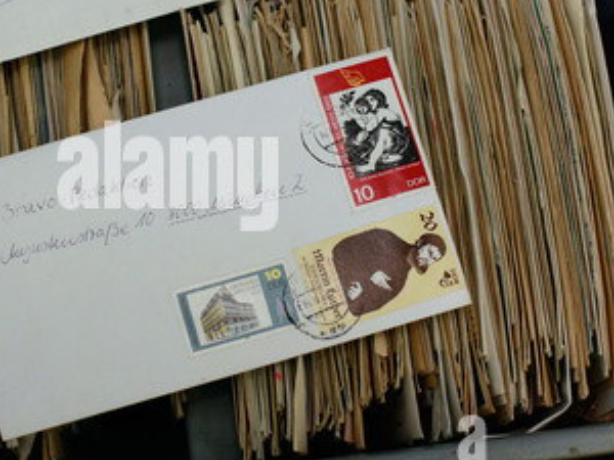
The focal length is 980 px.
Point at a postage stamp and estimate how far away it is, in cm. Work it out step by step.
Position in the image: (373, 272)
Edge pixels: (295, 303), (449, 242)
Size in the image = sqrt((449 - 295)^2 + (303 - 242)^2) = 166 px
Real size: about 6.3 cm
Distance = focal length * real size / size in the image = 980 * 6.3 / 166 = 37.2 cm
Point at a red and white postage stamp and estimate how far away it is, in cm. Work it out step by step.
Position in the image: (367, 131)
Edge pixels: (344, 66), (391, 197)
Size in the image = sqrt((391 - 344)^2 + (197 - 66)^2) = 139 px
Real size: about 5.4 cm
Distance = focal length * real size / size in the image = 980 * 5.4 / 139 = 38.1 cm
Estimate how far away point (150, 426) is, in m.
0.456
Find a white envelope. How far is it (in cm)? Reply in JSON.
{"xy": [199, 252], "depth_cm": 37.3}
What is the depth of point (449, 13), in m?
0.394
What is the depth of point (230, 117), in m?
0.377
